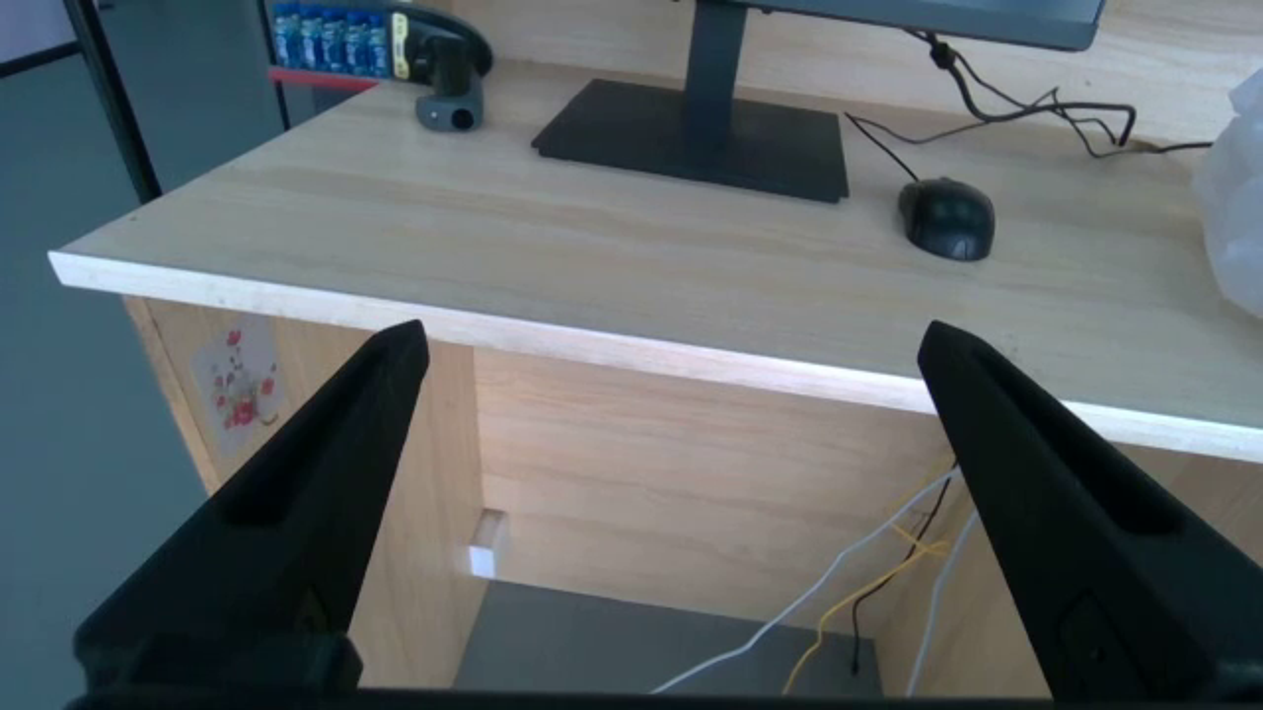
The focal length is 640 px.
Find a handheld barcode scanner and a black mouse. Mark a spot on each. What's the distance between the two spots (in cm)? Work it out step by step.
Handheld barcode scanner: pixel (441, 50), depth ≈ 49.0 cm
Black mouse: pixel (944, 206), depth ≈ 37.4 cm
Difference across the image ≈ 36.6 cm
Depth difference = 49.0 - 37.4 = 11.6 cm
Straight-line distance = √(difference across the image² + depth difference²) = √(36.6² + 11.6²) = 38.4 cm
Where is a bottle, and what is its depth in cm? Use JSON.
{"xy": [336, 32], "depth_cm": 145.5}
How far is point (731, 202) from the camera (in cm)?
39.3
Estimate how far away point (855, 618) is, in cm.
105.0
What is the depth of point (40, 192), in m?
1.884
